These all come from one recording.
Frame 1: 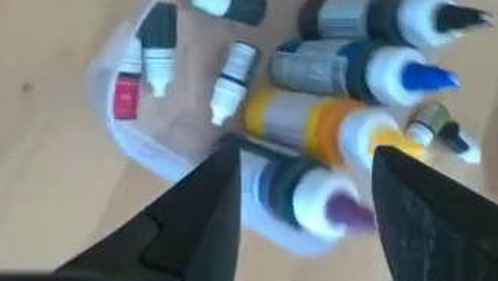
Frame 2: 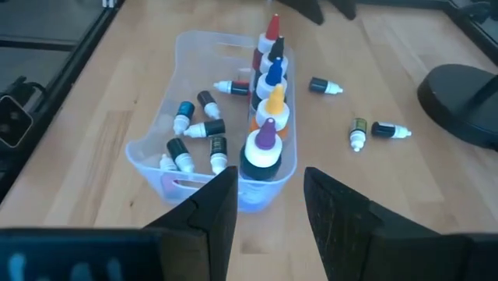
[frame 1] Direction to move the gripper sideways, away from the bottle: left.
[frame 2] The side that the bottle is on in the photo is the right.
